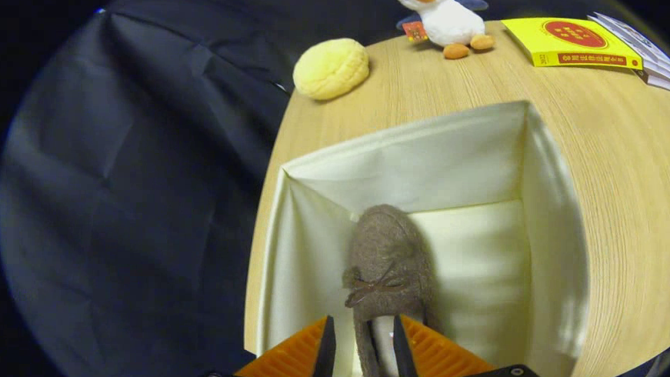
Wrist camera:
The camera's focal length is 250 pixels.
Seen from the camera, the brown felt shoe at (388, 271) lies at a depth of 214 mm.
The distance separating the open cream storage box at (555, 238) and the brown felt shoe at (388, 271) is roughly 148 mm.
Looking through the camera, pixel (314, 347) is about 97 mm away.
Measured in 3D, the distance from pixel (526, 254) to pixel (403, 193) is 145 mm.
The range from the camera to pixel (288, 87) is 924 mm.
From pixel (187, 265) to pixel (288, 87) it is 807 mm.
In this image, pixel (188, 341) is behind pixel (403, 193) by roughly 268 mm.
